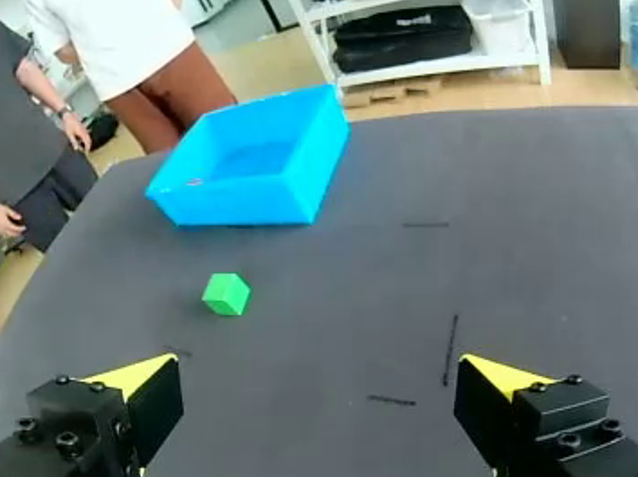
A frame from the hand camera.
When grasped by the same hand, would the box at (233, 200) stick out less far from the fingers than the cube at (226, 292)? no
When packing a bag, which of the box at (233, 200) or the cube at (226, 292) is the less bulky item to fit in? the cube
